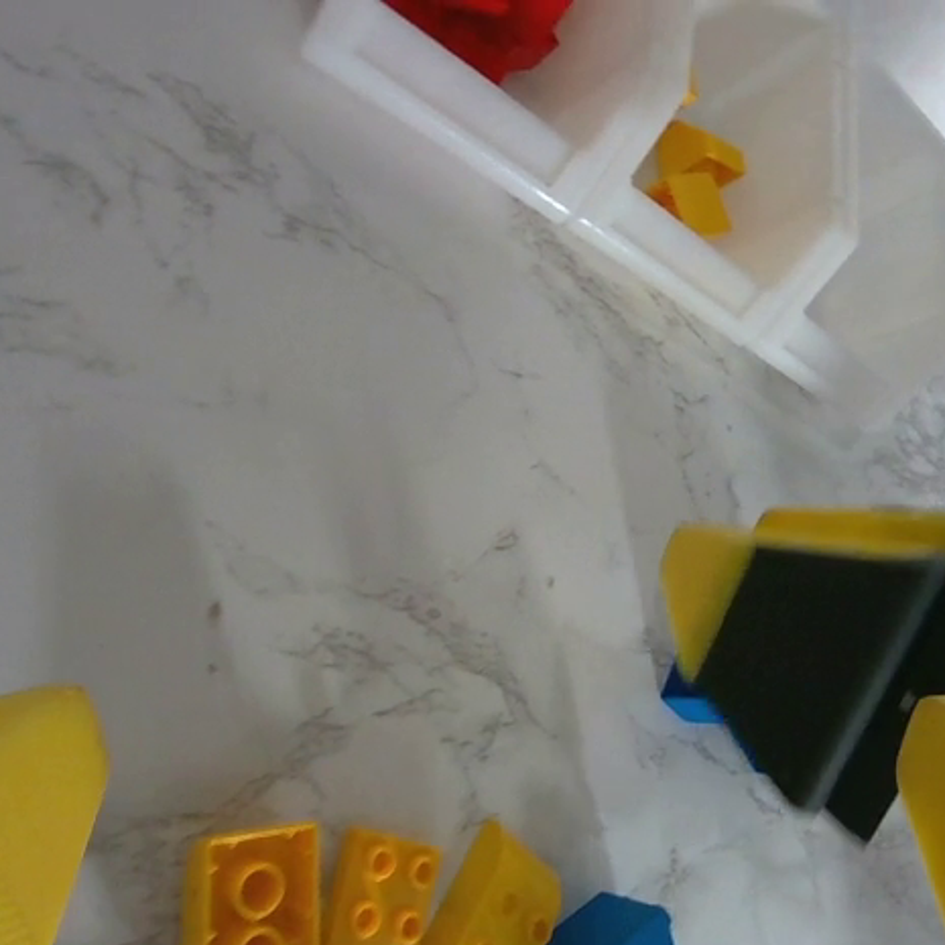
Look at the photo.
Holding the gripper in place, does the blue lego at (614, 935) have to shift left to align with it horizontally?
yes
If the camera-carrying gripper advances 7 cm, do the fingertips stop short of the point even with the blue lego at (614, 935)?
yes
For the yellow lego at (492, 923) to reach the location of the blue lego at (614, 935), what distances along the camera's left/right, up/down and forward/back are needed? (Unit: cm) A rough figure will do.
right by 4 cm / down by 2 cm / forward by 2 cm
